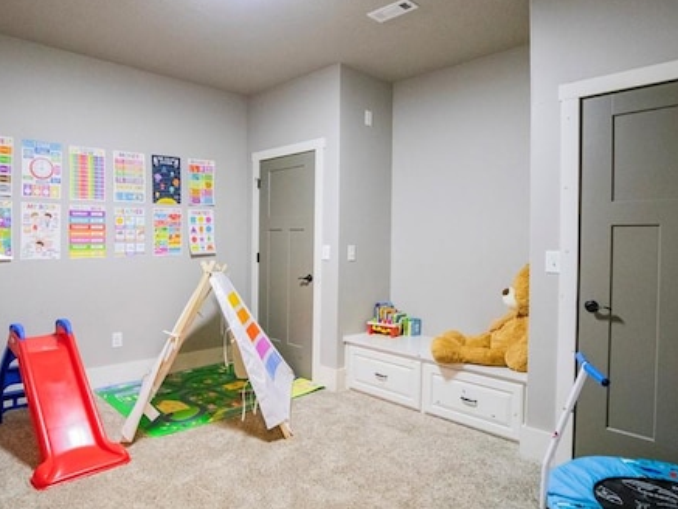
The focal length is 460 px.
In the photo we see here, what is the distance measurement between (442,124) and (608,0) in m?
1.52

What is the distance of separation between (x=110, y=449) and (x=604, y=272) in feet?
8.88

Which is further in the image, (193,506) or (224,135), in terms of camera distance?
(224,135)

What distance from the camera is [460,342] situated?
3.28m

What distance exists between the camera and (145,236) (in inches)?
147

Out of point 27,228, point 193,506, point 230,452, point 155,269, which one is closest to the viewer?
point 193,506

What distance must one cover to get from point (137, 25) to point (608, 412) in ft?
11.6

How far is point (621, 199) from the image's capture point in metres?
2.45

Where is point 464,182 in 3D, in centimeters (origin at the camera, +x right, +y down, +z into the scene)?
(97, -57, 378)

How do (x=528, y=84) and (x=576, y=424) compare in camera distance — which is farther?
(x=528, y=84)

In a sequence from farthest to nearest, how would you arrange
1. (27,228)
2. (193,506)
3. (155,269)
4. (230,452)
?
1. (155,269)
2. (27,228)
3. (230,452)
4. (193,506)

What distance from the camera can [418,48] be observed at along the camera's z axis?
345 centimetres

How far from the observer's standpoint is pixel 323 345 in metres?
3.81

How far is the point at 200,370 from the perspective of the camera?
161 inches

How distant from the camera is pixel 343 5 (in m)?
2.75

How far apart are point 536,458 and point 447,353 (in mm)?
751

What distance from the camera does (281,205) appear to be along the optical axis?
417cm

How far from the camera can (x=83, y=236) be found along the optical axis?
3347 millimetres

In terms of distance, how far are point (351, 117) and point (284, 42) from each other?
817 mm

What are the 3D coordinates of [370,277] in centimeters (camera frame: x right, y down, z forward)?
(25, 19, 400)

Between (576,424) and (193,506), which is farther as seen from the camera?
(576,424)

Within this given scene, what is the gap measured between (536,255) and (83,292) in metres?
3.16

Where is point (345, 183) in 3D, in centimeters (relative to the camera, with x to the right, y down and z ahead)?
(3, -57, 372)
